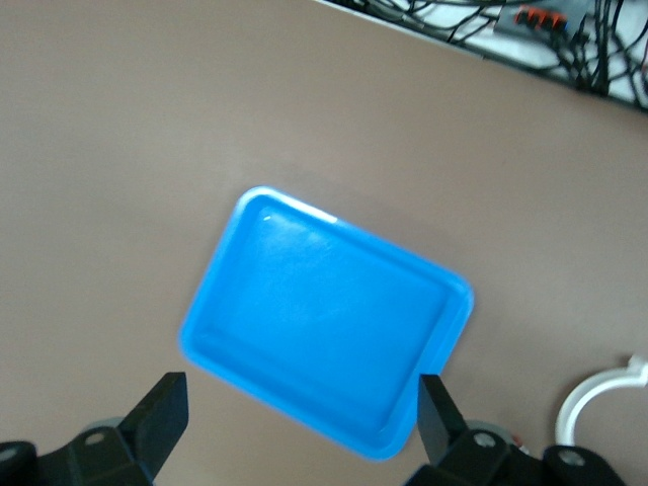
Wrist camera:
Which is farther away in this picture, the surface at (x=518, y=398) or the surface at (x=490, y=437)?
the surface at (x=518, y=398)
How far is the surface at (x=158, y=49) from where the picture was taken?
572 mm
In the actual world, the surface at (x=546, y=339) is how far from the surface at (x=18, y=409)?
778 mm
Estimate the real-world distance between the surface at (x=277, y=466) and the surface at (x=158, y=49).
627 mm
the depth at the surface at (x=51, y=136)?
593 mm
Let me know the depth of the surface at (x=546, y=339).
507 mm
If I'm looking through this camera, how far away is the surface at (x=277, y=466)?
551 mm
